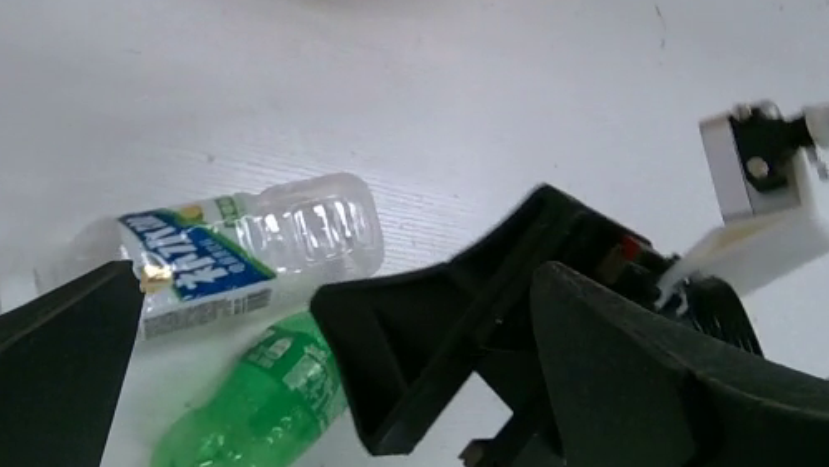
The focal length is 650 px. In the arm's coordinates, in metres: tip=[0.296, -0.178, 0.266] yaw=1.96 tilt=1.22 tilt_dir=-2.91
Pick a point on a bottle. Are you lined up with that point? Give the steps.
Bottle: pixel (226, 456)
Spot straight below the gripper: (180, 353)
Gap right in the image ≈ 0.019 m
Gap up in the image ≈ -0.053 m
Image right, in the arm's axes = (cos(yaw), sin(yaw)) = (cos(1.96), sin(1.96)) = (-0.379, 0.925)
Image up, in the arm's axes = (-sin(yaw), cos(yaw)) = (-0.925, -0.379)
Move = gap right × image right + gap up × image up = 0.019 × (-0.379, 0.925) + (-0.053) × (-0.925, -0.379) = (0.042, 0.038) m
New position = tip + move = (0.296, -0.178) + (0.042, 0.038) = (0.338, -0.140) m
Length of the move = √(0.042² + 0.038²) = 0.057 m
Lined up (within 0.02 m)? 0.057 ≥ 0.02, so no
